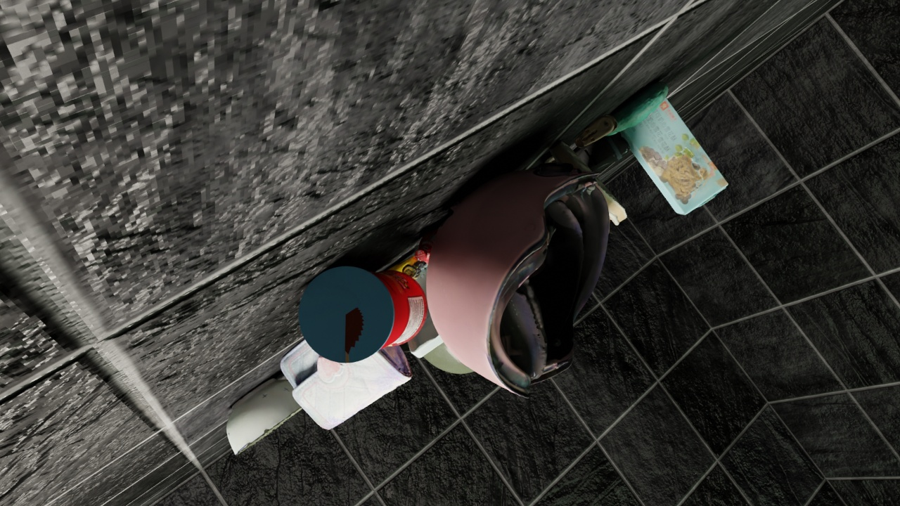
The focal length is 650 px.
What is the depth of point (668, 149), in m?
0.91
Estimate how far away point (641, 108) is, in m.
0.85
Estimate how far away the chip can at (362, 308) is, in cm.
64.1
